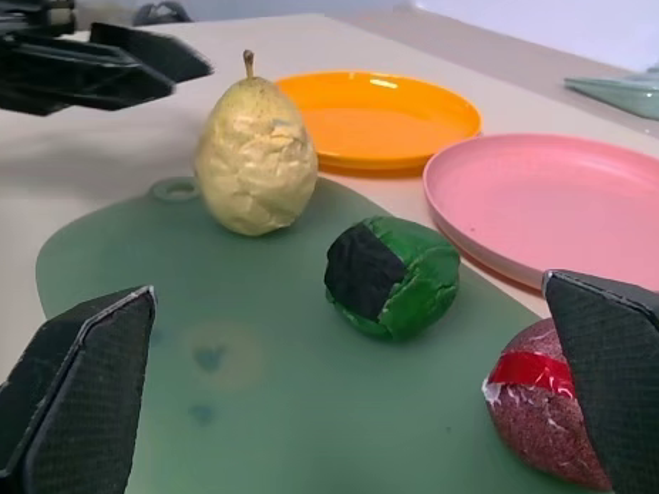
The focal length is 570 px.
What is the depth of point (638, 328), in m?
0.07
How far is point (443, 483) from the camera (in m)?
0.21
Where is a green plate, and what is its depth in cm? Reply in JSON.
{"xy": [325, 467], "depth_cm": 21.0}
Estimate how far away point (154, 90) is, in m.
0.28
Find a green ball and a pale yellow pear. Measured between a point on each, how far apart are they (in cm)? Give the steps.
Green ball: pixel (392, 278), depth ≈ 23.7 cm
Pale yellow pear: pixel (255, 161), depth ≈ 29.7 cm
Difference in the image plane ≈ 8.6 cm
Depth difference = 29.7 - 23.7 = 6.0 cm
Distance = sqrt(difference in the image plane^2 + depth difference^2) = sqrt(8.6^2 + 6.0^2) = 10.5 cm
